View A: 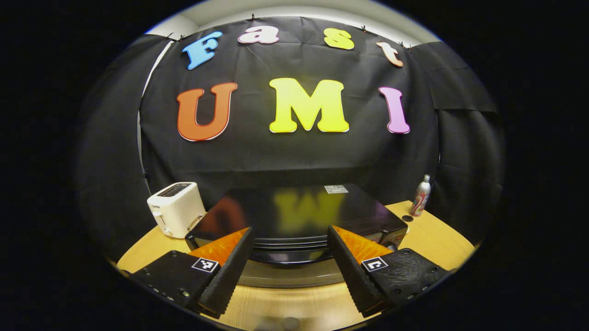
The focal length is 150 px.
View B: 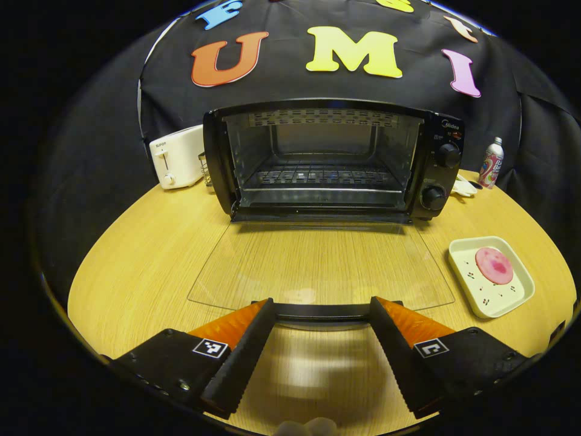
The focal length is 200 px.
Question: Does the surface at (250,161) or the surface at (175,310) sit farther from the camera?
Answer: the surface at (250,161)

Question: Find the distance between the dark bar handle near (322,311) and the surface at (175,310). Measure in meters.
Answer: 0.179 metres

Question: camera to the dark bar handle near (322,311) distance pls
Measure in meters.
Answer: 0.159 metres

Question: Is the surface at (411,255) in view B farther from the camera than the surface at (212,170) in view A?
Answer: no

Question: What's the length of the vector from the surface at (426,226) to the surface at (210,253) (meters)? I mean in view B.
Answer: 0.336 metres

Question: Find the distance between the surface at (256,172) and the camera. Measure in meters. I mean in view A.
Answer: 0.600 metres

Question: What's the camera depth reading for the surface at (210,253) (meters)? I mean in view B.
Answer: 0.261 metres

